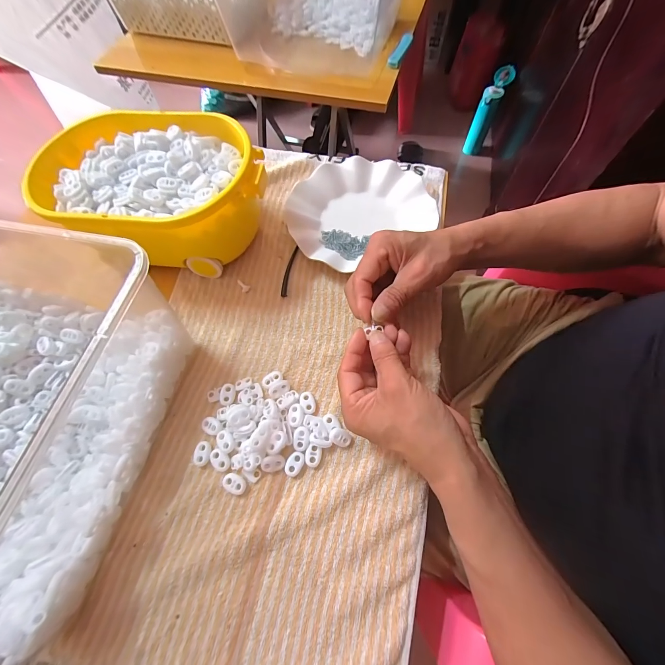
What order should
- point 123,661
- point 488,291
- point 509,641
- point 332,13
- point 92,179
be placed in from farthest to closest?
point 332,13 → point 488,291 → point 92,179 → point 123,661 → point 509,641

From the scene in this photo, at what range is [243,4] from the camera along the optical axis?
576 mm

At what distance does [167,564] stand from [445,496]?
0.784ft

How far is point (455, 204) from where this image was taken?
1.110 meters

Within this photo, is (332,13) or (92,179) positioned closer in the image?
(92,179)

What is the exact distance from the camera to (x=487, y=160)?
3.822ft

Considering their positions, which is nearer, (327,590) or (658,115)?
(327,590)

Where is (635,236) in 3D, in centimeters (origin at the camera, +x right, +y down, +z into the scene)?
(31.4, -9.9, 31.3)

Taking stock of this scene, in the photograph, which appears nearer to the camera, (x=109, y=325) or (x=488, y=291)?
(x=109, y=325)

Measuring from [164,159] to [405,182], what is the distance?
0.295 meters

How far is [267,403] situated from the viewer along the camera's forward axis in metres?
0.304

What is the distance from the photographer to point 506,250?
30.8 cm

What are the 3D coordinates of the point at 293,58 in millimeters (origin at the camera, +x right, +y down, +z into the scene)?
(-75, -528, 582)

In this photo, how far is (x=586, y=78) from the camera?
0.565m

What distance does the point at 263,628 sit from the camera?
24.1 cm

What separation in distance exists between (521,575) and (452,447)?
89 millimetres

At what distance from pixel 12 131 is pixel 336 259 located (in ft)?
8.105

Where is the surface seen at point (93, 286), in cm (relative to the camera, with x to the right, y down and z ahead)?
(-25.9, -5.0, 32.8)

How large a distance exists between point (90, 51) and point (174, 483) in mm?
1265

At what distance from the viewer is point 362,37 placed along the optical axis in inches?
23.66

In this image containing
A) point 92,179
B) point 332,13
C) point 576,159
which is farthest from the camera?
point 332,13

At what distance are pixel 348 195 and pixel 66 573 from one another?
471 mm

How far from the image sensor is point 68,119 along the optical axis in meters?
1.065
